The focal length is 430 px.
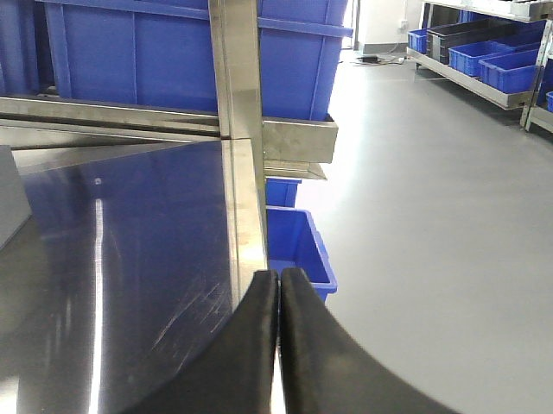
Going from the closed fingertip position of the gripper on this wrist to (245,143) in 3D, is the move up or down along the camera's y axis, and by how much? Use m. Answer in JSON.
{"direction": "up", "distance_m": 0.104}

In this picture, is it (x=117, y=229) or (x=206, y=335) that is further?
(x=117, y=229)

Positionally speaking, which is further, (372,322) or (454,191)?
(454,191)

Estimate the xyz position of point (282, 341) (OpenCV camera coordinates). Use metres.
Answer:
(0.001, 0.035, 0.102)

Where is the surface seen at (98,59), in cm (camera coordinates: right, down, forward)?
(-27.8, -21.0, 67.2)

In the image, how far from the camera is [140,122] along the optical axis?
0.668 metres

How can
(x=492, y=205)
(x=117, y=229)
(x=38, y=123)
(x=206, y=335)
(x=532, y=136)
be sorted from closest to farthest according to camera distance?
(x=206, y=335)
(x=117, y=229)
(x=38, y=123)
(x=492, y=205)
(x=532, y=136)

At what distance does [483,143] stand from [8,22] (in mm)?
2618

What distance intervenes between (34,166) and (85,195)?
13.0 centimetres

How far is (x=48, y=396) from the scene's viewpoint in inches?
10.35

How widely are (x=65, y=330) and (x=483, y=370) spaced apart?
3.906 ft

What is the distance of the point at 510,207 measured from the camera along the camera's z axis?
195.6 cm

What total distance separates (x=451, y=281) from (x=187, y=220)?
130.6cm

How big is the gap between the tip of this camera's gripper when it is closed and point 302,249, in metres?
1.099

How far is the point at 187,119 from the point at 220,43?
136 millimetres

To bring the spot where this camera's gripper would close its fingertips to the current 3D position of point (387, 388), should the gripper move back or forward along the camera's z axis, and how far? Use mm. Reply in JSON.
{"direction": "back", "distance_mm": 56}

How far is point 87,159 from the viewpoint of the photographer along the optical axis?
0.586 metres

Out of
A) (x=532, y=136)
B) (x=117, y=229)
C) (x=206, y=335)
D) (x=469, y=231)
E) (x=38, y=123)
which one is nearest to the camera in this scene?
(x=206, y=335)

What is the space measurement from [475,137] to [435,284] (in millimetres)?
1588

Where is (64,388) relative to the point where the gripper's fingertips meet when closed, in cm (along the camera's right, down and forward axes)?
(-13.2, 9.1, 14.8)

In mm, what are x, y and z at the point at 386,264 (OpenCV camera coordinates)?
(407, 262, 1603)

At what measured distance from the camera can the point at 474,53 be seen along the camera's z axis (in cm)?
359.5

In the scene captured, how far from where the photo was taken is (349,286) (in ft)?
4.902

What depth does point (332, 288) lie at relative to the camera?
3.169 ft

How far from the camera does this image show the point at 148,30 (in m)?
0.654

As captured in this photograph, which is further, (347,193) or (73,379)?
(347,193)

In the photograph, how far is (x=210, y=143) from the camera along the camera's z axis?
24.72 inches
